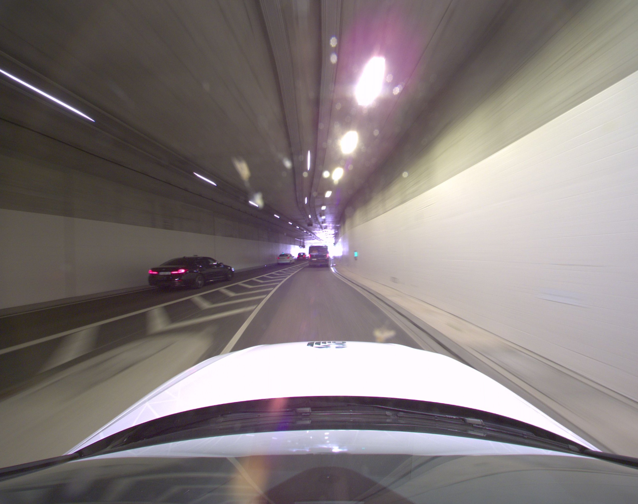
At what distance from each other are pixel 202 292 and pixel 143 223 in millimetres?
6045

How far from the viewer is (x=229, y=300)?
7927mm

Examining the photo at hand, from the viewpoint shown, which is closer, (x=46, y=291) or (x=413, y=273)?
(x=413, y=273)

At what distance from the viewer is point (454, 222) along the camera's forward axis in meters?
5.16

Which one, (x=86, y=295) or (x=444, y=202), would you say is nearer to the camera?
(x=444, y=202)

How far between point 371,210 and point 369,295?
508cm

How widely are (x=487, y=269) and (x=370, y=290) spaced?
16.8 ft

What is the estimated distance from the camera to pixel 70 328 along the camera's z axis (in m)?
5.18

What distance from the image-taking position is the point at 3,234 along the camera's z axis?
23.9 ft

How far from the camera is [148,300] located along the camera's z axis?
8.12 metres

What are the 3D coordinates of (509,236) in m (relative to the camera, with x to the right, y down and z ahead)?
(2.89, -0.22, 3.70)

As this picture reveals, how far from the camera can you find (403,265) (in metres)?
8.22

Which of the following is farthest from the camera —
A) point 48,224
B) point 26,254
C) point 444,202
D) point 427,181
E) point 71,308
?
point 48,224

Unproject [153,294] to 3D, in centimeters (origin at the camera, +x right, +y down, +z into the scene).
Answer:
(-677, 172, 951)

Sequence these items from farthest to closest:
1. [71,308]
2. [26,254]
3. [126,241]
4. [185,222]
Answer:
1. [185,222]
2. [126,241]
3. [26,254]
4. [71,308]

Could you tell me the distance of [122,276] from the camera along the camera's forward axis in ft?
36.4

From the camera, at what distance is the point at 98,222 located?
10124mm

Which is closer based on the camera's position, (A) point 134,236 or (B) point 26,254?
(B) point 26,254

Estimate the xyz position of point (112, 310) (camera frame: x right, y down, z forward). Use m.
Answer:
(-6.06, 1.70, 6.86)

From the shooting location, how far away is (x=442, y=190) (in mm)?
5621

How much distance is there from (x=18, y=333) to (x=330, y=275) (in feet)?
42.0

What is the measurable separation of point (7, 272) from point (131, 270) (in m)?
4.24

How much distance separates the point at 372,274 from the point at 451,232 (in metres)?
6.88
